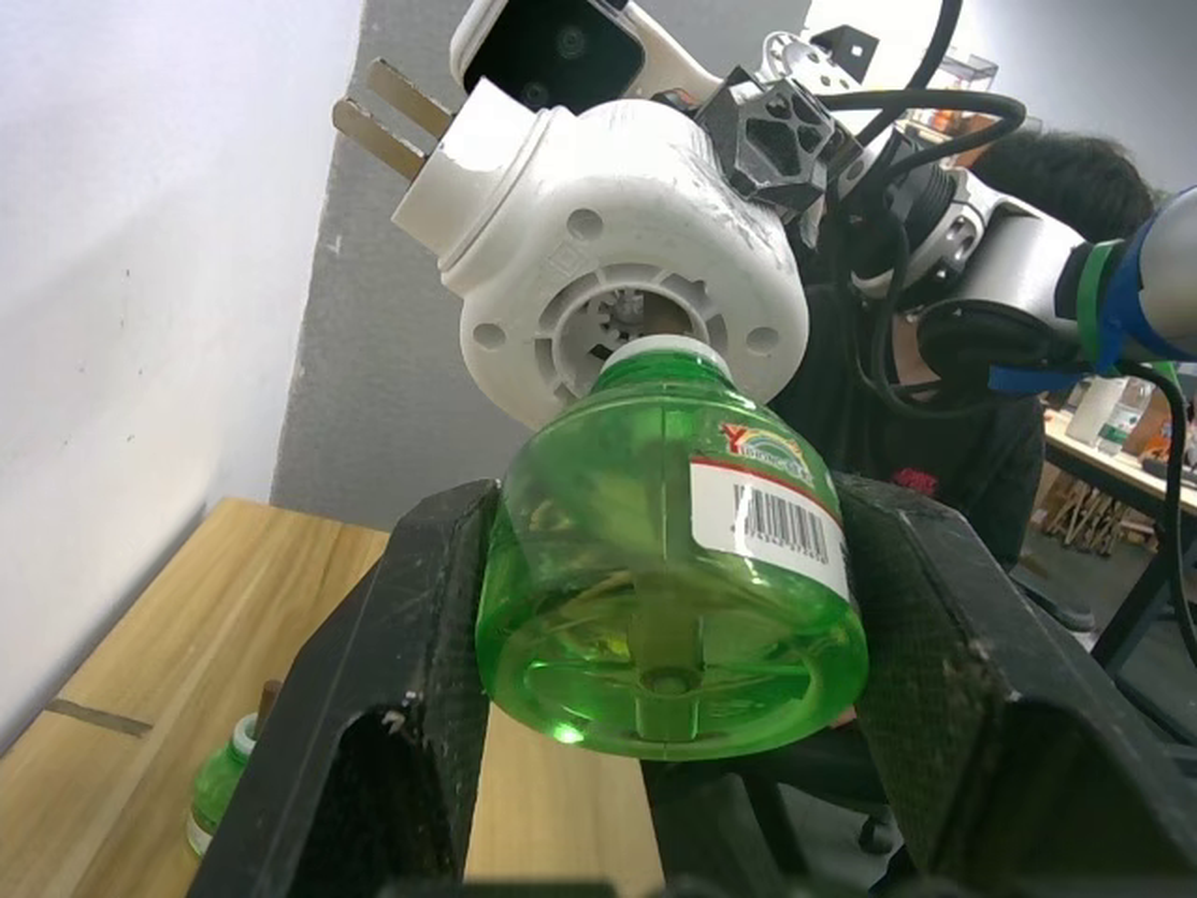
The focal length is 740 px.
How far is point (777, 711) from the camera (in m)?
0.081
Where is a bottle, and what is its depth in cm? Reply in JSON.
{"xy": [674, 580], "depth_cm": 6.4}
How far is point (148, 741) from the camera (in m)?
0.324
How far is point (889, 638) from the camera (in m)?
0.074
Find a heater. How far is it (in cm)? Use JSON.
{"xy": [620, 262], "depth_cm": 11.9}
